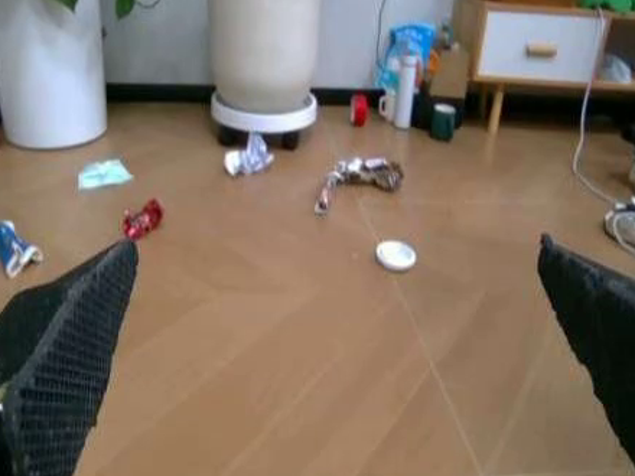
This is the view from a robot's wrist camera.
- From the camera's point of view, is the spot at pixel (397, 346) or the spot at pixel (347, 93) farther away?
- The spot at pixel (347, 93).
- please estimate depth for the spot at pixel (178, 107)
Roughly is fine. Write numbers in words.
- One hundred ninety-eight centimetres.
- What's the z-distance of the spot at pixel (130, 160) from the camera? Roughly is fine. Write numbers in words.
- One hundred fifty centimetres.
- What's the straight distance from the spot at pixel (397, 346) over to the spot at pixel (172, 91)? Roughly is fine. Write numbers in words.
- One hundred fifty-two centimetres.
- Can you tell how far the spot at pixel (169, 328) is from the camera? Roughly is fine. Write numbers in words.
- Eighty-nine centimetres.
